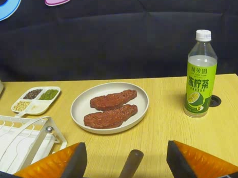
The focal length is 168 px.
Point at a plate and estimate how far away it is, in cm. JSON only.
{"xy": [80, 108], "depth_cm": 41.5}
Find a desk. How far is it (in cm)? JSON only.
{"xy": [230, 132], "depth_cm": 28.1}
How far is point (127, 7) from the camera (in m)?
0.528
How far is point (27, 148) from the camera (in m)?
0.302
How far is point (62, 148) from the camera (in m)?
0.305
